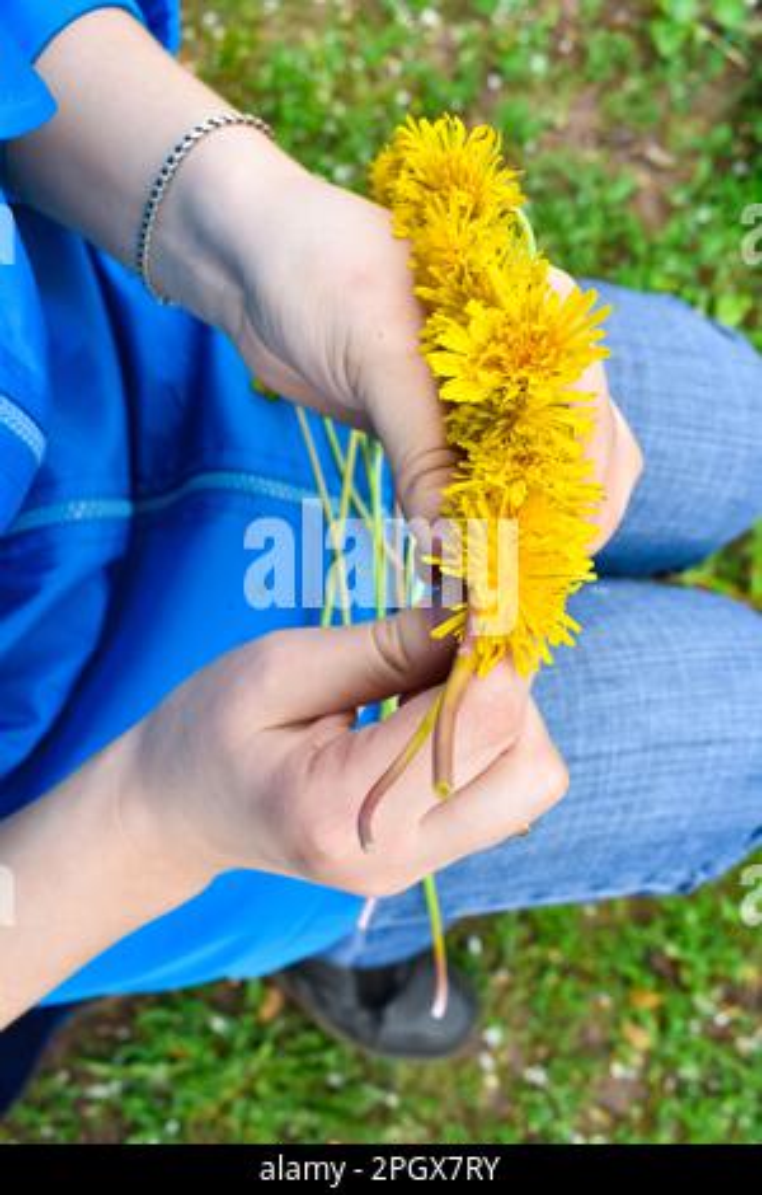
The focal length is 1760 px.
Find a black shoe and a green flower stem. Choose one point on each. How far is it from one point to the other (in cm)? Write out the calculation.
Black shoe: at (384, 1008), depth ≈ 87.9 cm
Green flower stem: at (379, 611), depth ≈ 62.3 cm
Difference in the image plane ≈ 20.0 cm
Depth difference = 87.9 - 62.3 = 25.6 cm
Distance = sqrt(difference in the image plane^2 + depth difference^2) = sqrt(20.0^2 + 25.6^2) = 32.5 cm
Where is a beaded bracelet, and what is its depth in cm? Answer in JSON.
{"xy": [171, 176], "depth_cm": 55.8}
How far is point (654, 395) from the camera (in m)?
0.707
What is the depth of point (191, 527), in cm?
63.0
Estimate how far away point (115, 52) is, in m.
0.561
